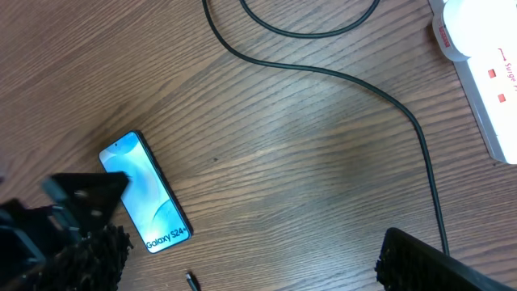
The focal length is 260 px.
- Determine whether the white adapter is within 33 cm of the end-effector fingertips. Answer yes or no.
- Yes.
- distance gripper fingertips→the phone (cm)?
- Approx. 29 cm.
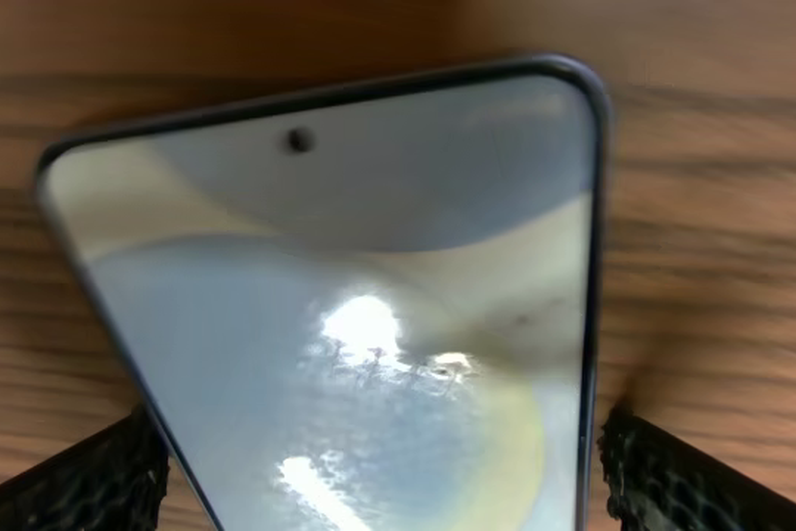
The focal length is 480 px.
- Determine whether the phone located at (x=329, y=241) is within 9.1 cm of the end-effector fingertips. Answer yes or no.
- Yes.
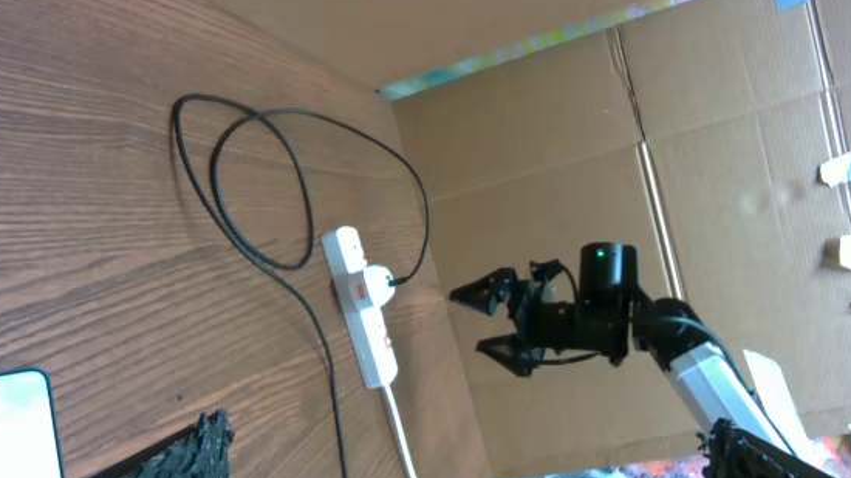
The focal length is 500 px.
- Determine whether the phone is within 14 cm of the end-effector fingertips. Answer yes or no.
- No.
